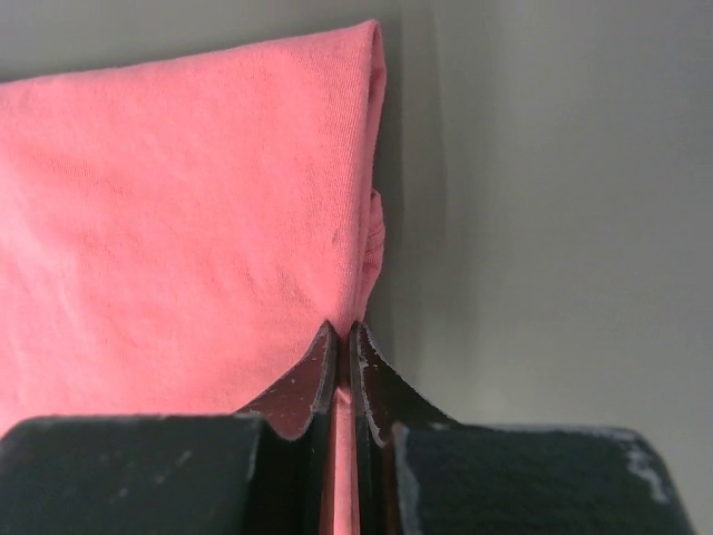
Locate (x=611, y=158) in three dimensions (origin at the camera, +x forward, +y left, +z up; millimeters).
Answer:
(134, -79, 35)

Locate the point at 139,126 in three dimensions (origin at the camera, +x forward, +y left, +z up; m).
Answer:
(0.157, 0.079, 0.053)

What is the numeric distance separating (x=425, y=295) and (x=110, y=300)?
12.6 cm

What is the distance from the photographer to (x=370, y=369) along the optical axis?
3.97 inches

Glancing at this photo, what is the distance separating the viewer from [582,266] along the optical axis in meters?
0.143

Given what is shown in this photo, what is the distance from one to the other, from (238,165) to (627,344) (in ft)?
0.475

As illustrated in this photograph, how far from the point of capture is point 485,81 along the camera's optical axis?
0.454ft

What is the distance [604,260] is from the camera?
141 millimetres

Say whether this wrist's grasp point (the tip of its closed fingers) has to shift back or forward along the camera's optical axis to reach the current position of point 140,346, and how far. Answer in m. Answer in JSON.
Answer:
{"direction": "forward", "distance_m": 0.027}

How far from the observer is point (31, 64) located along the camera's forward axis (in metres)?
0.181

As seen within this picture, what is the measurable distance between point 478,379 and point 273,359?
7.5 cm

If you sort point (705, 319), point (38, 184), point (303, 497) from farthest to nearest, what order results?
point (38, 184) > point (705, 319) > point (303, 497)

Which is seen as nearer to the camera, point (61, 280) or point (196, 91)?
point (196, 91)

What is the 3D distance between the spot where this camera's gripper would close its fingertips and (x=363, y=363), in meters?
0.044

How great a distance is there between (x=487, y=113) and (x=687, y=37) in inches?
2.23

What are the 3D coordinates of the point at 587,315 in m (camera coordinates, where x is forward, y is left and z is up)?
(0.146, -0.078, -0.015)

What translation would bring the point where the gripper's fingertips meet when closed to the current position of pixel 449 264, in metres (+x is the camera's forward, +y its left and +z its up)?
(0.005, -0.037, 0.022)

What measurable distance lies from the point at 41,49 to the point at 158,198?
8.7 cm

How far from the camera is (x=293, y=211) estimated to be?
0.479ft

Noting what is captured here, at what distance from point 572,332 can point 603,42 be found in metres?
0.091

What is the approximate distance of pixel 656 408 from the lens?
14.6cm

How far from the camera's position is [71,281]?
0.591 ft

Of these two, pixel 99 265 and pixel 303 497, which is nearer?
pixel 303 497

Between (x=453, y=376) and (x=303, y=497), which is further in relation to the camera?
(x=453, y=376)

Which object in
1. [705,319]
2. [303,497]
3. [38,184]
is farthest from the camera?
[38,184]

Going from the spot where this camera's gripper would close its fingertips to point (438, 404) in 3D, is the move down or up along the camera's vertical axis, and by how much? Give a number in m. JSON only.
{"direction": "down", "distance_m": 0.031}

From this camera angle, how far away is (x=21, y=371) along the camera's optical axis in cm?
20.2
